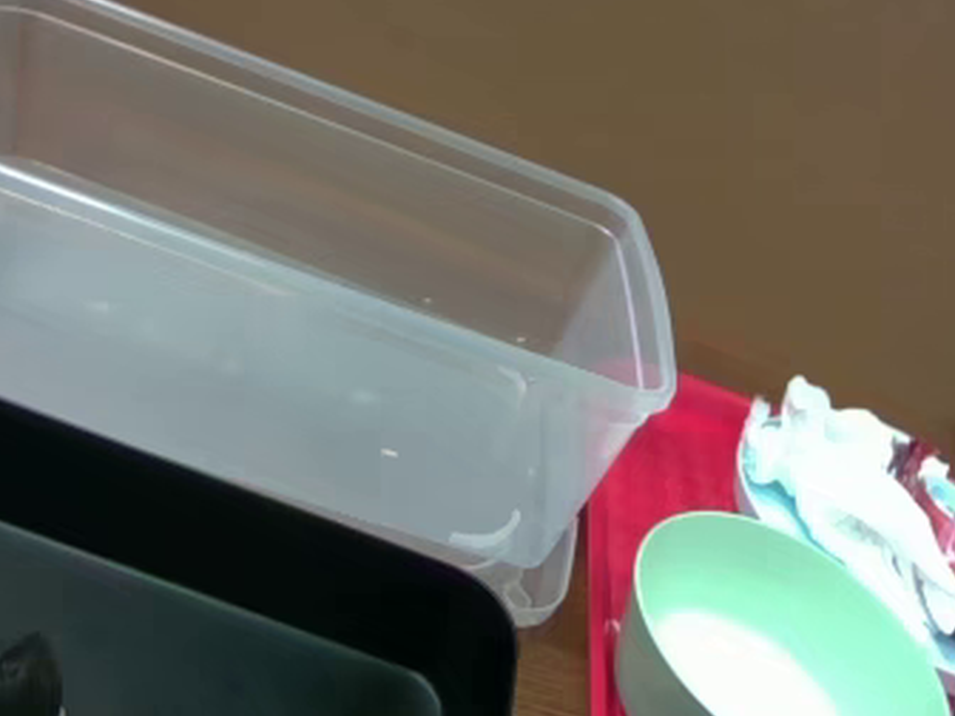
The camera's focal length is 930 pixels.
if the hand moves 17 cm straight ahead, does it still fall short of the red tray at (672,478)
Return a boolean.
true

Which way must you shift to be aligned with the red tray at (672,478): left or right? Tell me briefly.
The red tray at (672,478)? right.

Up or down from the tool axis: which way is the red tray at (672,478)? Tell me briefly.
Move the gripper down.

